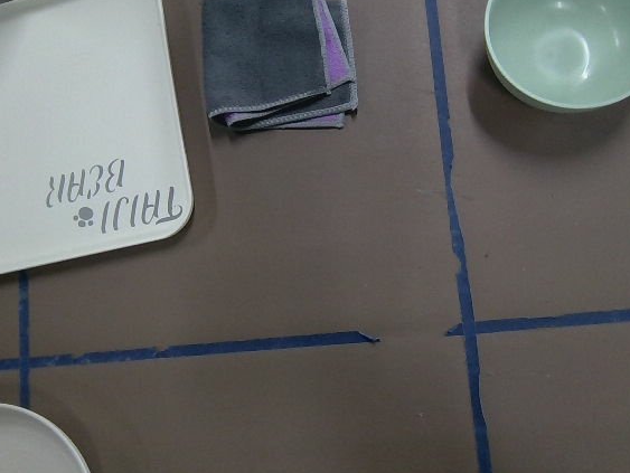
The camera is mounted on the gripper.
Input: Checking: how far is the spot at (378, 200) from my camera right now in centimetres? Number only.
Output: 44
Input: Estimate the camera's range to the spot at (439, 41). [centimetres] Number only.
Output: 45
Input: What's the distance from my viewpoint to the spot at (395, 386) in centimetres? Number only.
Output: 42
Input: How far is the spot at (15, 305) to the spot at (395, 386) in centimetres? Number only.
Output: 35
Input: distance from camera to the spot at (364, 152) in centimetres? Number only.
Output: 45
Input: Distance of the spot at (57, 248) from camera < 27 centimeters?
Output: No.
